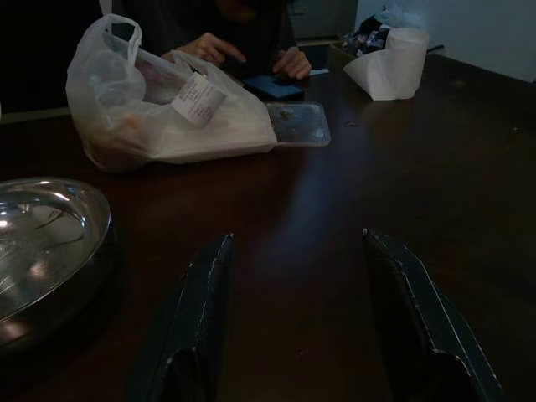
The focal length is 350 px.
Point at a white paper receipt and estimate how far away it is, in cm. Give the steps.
Pixel: (198, 100)
Opposite edges: (186, 117), (211, 83)
Span in pixels = sqrt((211 - 186)^2 + (117 - 83)^2) = 42 px
Real span: about 5.1 cm
Depth = focal length * real span / span in pixels = 350 * 5.1 / 42 = 42.5 cm
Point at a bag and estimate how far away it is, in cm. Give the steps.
Pixel: (121, 88)
Opposite edges: (68, 99), (229, 77)
Span in pixels = sqrt((229 - 68)^2 + (99 - 77)^2) = 162 px
Real span: about 21.1 cm
Depth = focal length * real span / span in pixels = 350 * 21.1 / 162 = 45.6 cm
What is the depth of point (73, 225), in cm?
28.7
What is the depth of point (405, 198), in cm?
39.9
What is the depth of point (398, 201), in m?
0.395
